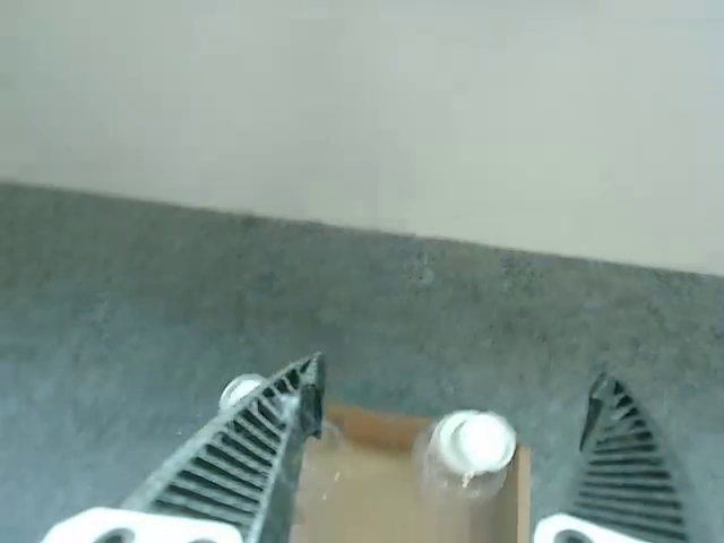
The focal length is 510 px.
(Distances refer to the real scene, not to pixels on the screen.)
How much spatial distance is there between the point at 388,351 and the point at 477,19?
0.204m

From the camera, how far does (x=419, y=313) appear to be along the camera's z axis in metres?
0.358

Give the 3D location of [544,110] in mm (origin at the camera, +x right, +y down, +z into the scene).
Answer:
(93, -89, 280)

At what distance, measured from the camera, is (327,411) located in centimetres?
28.5

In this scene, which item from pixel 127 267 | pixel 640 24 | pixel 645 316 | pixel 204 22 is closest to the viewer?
pixel 640 24

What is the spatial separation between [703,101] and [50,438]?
1.398ft

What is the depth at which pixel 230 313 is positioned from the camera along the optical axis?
37.1 centimetres

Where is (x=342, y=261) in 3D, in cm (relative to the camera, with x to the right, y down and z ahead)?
(-2.5, -0.8, 39.0)

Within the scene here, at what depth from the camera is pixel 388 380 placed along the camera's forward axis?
33.2cm

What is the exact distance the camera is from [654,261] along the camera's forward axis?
360 millimetres

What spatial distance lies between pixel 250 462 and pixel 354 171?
0.283 m

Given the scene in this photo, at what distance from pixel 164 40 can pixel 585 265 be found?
1.027 ft

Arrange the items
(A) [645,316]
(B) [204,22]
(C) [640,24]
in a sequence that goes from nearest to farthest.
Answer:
(C) [640,24] < (B) [204,22] < (A) [645,316]

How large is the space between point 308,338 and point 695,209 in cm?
26.0

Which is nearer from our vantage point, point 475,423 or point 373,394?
point 475,423

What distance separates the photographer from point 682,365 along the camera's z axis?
32.1 centimetres

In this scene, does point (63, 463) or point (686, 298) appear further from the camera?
point (686, 298)

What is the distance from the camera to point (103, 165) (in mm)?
420

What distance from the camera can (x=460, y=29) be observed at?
0.254 meters

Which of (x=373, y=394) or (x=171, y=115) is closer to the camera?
(x=373, y=394)

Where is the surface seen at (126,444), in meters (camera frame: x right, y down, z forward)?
(-0.157, 0.108, 0.323)

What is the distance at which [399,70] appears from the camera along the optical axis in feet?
0.923

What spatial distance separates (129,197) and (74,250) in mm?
64
